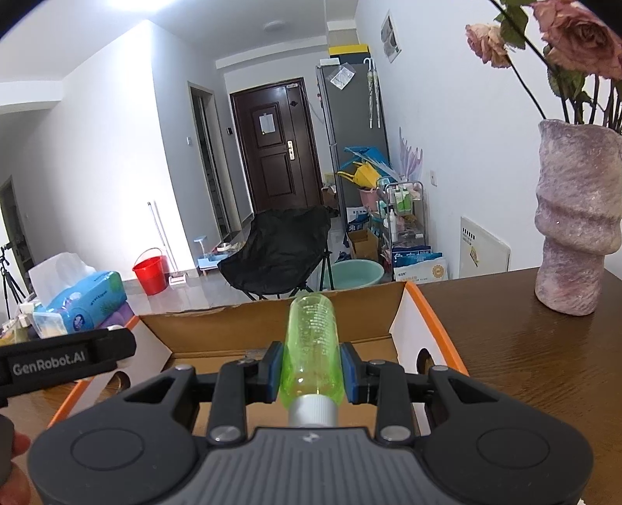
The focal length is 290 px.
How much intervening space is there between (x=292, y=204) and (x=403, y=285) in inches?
173.79

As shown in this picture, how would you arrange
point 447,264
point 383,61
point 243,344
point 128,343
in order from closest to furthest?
point 128,343 → point 243,344 → point 447,264 → point 383,61

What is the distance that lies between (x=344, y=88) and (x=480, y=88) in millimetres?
1930

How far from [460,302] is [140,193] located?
2787 millimetres

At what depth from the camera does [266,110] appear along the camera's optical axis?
151.95 inches

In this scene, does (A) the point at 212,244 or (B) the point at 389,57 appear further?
(A) the point at 212,244

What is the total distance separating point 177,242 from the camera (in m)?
2.520

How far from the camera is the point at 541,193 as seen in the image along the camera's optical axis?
263 millimetres

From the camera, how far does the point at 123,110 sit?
1.930 m

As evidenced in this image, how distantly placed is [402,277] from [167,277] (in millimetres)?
2261

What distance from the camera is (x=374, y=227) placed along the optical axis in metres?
2.252

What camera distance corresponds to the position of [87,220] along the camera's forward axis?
2405 mm

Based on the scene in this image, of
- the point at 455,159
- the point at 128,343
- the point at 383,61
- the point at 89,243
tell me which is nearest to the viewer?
the point at 128,343

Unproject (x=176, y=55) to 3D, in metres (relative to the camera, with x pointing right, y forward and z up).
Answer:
(-1.485, 2.179, 2.456)

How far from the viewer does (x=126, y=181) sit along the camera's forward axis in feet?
7.332

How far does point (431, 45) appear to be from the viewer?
945mm

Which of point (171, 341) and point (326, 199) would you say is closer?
point (171, 341)

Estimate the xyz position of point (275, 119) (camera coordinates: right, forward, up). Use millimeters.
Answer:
(-564, 3924, 2463)

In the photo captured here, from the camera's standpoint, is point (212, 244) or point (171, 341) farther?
point (212, 244)

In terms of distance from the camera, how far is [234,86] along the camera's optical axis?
3633mm

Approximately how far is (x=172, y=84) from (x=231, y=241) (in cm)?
199.5

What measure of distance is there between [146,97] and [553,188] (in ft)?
9.454

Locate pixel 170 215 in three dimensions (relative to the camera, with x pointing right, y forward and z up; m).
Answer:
(-1.313, 2.404, 0.601)
